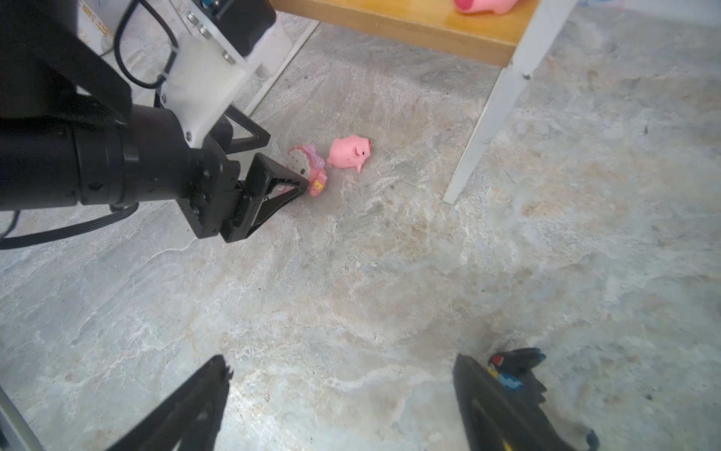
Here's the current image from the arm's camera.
What's the along-axis gap between the gripper tips and the black-and-yellow creature at pixel [515, 374]?
1) 0.052 metres
2) 0.085 metres
Answer: 1) 0.052 metres
How far do I need to slide sideways to line up with the black-and-yellow creature at pixel [515, 374]?
1) right by 0.118 metres
2) left by 0.118 metres
Answer: 1) right by 0.118 metres
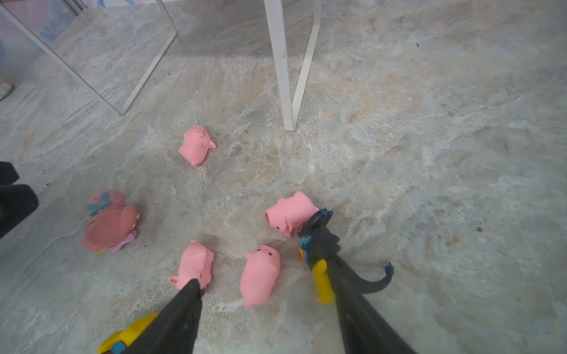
What's the along-axis gap between the gripper tips and the snout-forward pig at pixel [291, 212]?
1) 0.039 metres
2) 0.059 metres
3) 0.088 metres
4) 0.026 metres
Answer: 3) 0.088 metres
How far do I need to slide sideways to line up with the snout-forward pig at pixel [291, 212]?
Answer: Right by 0.018 metres.
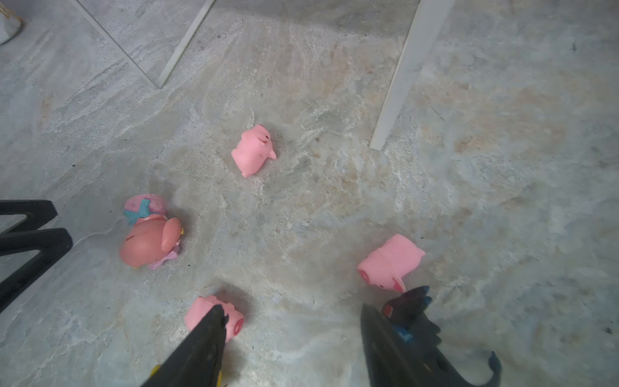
What's the along-axis gap between the gripper tips and the black-and-yellow plastic creature at pixel [410, 307]?
1) 0.034 metres
2) 0.160 metres
3) 0.074 metres
Answer: 1) 0.034 metres
How far do I need to slide sideways to line up with the black-and-yellow plastic creature at pixel [410, 307]?
1) right by 0.074 metres
2) left by 0.074 metres
Answer: 1) right by 0.074 metres
